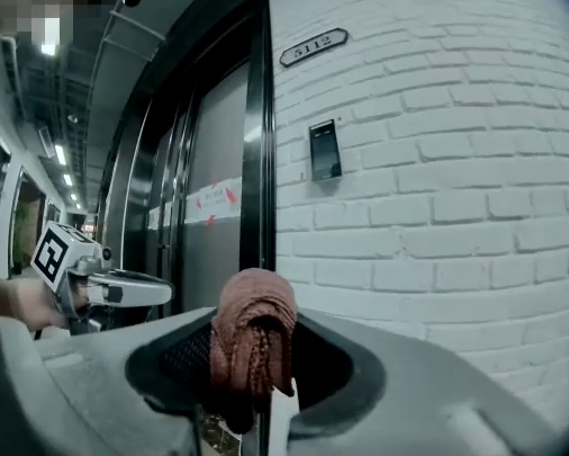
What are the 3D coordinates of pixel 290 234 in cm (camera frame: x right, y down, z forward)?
(1.6, 1.8, 44.4)

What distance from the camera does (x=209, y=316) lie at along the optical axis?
0.09m

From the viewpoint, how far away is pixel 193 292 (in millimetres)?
929

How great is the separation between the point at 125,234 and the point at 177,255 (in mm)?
1115

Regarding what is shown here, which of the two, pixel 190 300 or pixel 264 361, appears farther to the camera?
pixel 190 300

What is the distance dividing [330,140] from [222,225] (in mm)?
658

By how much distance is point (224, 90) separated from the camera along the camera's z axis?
99.4 centimetres

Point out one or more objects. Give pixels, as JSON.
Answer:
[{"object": "cloth", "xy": [254, 342]}]

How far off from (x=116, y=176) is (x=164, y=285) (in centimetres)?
235.1

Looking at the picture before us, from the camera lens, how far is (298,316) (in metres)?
0.10

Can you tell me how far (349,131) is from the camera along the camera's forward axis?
383 mm

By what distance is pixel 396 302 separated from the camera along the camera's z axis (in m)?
0.31

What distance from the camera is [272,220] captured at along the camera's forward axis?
1.499 feet

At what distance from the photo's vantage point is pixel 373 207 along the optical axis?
351 millimetres

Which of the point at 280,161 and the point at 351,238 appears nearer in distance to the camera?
the point at 351,238

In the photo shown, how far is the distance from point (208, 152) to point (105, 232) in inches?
65.60

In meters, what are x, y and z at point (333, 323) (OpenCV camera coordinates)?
(0.028, 0.052, 0.087)

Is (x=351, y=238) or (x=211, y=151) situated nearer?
(x=351, y=238)
